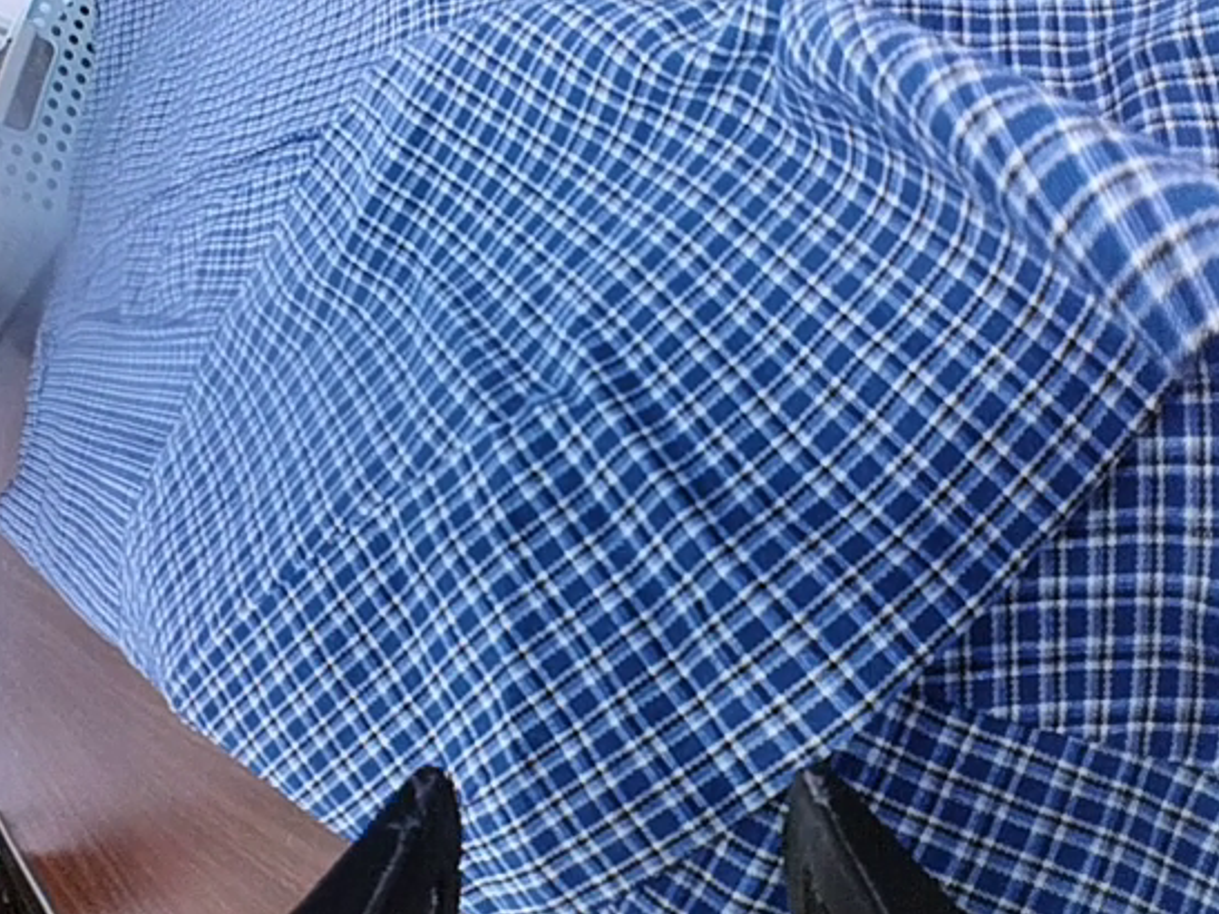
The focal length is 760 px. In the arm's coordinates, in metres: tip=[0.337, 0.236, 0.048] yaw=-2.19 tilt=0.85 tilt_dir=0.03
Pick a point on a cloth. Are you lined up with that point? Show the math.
Cloth: at (660, 342)
Going straight down, the gripper lands at: (644, 801)
Error right in the image ≈ 0.001 m
Error up in the image ≈ 0.067 m
Image right, in the arm's axes = (cos(yaw), sin(yaw)) = (cos(-2.19), sin(-2.19)) = (-0.580, -0.814)
Image up, in the arm's axes = (-sin(yaw), cos(yaw)) = (0.814, -0.580)
Move = error right * image right + error up * image up = 0.001 * (-0.580, -0.814) + 0.067 * (0.814, -0.580) = (0.054, -0.040) m
New position = tip + move = (0.337, 0.236) + (0.054, -0.040) = (0.391, 0.196) m
Distance to move = sqrt(0.054^2 + (-0.040)^2) = 0.067 m
Lined up (within 0.02 m)? 0.067 >= 0.02, so no
